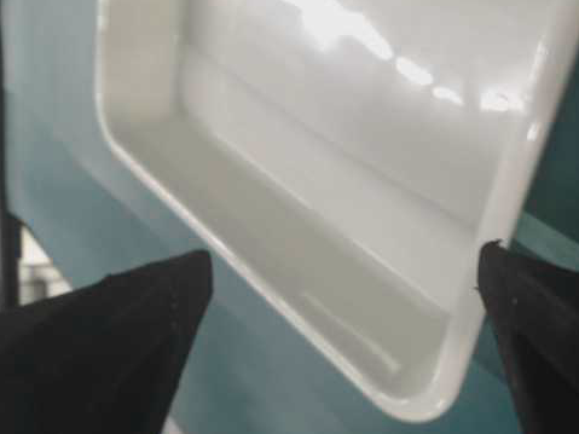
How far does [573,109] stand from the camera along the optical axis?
0.25 m

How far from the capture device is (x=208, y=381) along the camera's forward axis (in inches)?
19.37

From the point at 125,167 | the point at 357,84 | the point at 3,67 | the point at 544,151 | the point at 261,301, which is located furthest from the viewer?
the point at 3,67

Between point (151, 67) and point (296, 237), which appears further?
point (151, 67)

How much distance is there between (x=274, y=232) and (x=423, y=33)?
0.380 feet

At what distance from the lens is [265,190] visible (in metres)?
0.39

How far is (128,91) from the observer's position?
1.468 ft

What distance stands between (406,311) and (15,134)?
19.21 inches

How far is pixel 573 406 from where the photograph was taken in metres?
0.13

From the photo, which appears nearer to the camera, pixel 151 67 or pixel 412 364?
pixel 412 364

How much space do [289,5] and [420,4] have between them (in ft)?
0.27

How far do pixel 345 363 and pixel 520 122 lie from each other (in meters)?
0.12

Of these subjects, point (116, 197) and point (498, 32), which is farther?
point (116, 197)

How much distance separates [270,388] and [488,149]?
0.693 ft

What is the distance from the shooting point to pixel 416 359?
296 mm

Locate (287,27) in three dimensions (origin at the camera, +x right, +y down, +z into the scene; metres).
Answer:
(-0.001, -0.086, 0.359)

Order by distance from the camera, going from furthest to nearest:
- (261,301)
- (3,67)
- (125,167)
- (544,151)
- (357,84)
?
(3,67) → (125,167) → (261,301) → (357,84) → (544,151)

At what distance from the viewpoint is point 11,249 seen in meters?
0.78

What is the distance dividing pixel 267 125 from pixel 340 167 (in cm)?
5.6

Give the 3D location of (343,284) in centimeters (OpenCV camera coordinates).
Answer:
(2.3, 2.9, 33.2)

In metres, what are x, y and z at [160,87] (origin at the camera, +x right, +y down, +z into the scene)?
(-0.073, -0.073, 0.453)

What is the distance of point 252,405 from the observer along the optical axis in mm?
452

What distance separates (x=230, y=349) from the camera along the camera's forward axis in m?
0.46
